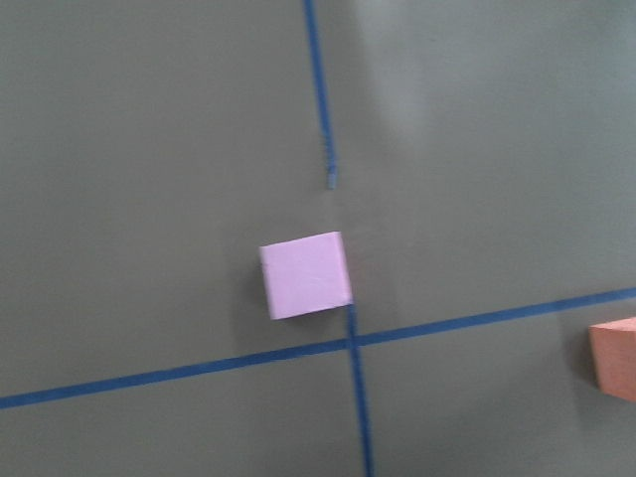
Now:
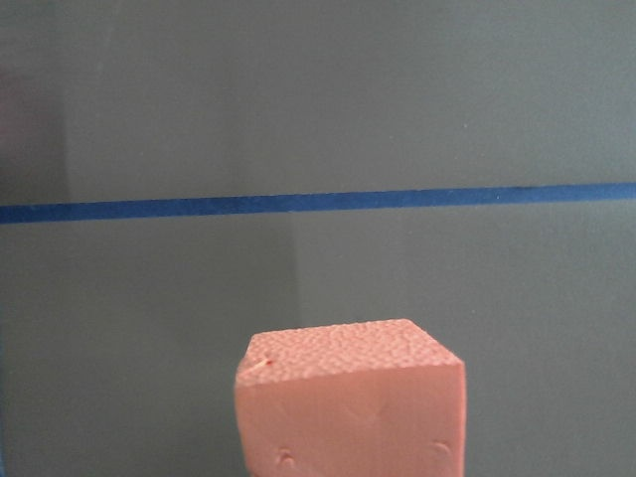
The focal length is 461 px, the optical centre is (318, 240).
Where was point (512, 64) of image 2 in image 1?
[602, 206]
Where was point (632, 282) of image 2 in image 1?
out of view
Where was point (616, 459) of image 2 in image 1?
out of view
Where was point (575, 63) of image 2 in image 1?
out of view
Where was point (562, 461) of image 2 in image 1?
out of view
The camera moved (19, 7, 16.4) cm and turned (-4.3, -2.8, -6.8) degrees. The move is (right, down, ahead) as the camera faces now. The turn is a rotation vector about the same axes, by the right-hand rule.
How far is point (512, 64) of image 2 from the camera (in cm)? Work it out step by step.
Same point in image 1: (602, 206)
Lens distortion: small
Without the rotation = (602, 206) rotated by (4.3, 2.8, 6.8) degrees = (640, 206)
Parallax in y = 206 - 64 = 142 px
Pixels from centre = 206 - 240 = -34 px
Depth = (focal length × move down - pixels from centre × move ahead) / parallax = (461 × 7 - (-34) × 16.4) / 142 = (3227 - (-557.6)) / 142 = 3784.6 / 142 = 26.7 cm
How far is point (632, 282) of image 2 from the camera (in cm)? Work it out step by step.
Same point in image 1: out of view, so can't triangulate
Estimated depth ≈ 26.7 cm
